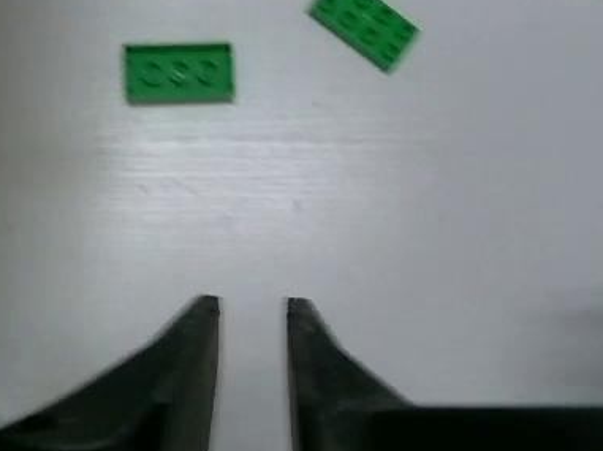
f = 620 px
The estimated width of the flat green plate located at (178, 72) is 3.6 cm.
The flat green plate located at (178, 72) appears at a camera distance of 36.5 cm.
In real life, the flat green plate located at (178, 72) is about 6.3 cm long.
